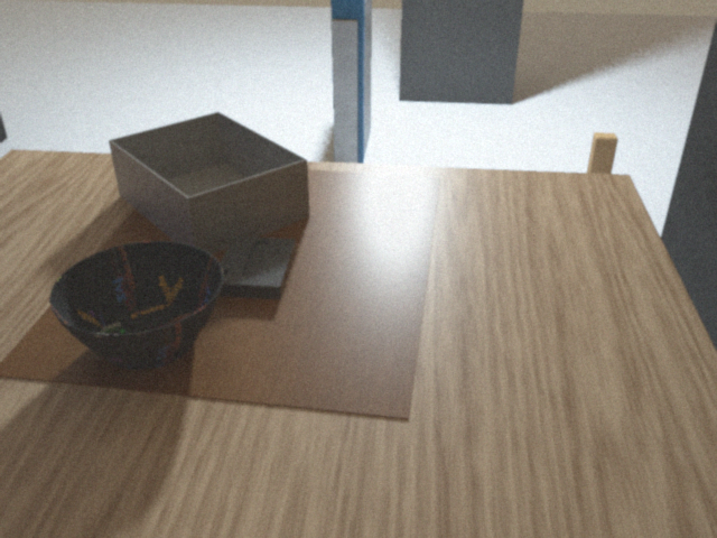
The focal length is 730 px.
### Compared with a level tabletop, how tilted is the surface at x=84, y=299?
63°

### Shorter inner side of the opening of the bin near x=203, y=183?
149 mm

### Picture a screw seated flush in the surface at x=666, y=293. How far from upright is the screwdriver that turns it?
0°

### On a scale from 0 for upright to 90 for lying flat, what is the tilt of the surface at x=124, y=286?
29°

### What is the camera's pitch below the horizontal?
33°

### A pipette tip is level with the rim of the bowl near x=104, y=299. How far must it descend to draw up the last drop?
56 mm

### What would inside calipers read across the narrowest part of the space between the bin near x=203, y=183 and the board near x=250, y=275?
5 mm

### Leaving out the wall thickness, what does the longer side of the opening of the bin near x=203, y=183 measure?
196 mm

